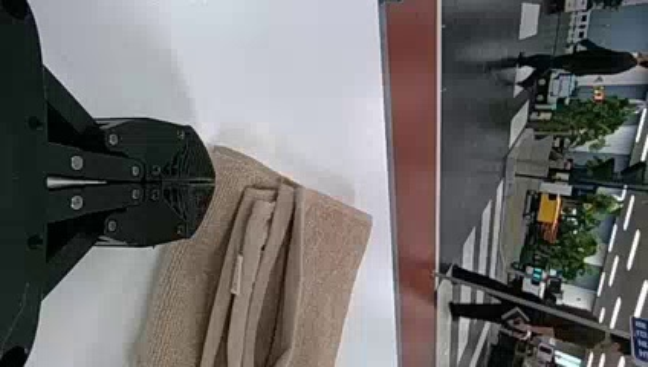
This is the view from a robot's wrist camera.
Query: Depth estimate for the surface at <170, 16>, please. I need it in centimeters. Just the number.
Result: 20.6
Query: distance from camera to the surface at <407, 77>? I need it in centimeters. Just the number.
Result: 233.6
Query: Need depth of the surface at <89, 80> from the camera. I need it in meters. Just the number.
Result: 0.180
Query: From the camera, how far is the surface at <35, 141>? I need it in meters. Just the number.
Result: 0.107
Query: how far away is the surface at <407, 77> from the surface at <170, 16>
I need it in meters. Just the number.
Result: 2.326
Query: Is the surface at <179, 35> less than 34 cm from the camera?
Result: Yes
